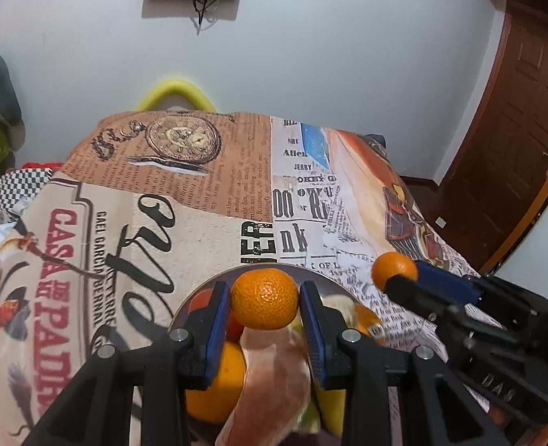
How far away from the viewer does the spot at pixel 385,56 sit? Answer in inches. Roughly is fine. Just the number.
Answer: 42
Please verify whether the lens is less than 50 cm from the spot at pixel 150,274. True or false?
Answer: True
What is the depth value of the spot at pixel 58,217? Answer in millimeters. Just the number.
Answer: 212
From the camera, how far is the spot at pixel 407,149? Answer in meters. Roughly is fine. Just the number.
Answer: 1.60
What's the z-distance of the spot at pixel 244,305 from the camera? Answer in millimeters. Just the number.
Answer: 111
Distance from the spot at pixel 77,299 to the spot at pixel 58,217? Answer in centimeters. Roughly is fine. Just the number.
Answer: 11
